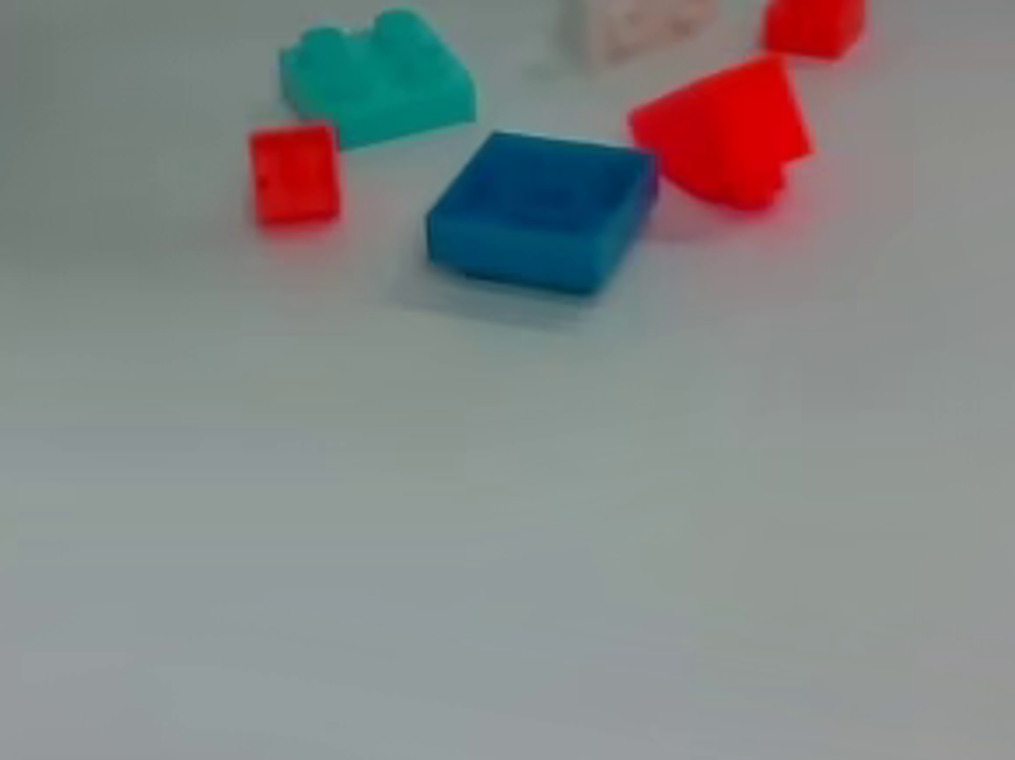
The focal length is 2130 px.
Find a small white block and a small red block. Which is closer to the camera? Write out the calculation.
Small white block: pixel (642, 5), depth ≈ 42.9 cm
Small red block: pixel (292, 162), depth ≈ 38.9 cm
Comparison: 38.9 < 42.9
Closer to the camera: small red block
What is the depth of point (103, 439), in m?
0.344
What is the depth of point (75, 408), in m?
0.352
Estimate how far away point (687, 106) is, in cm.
37.9
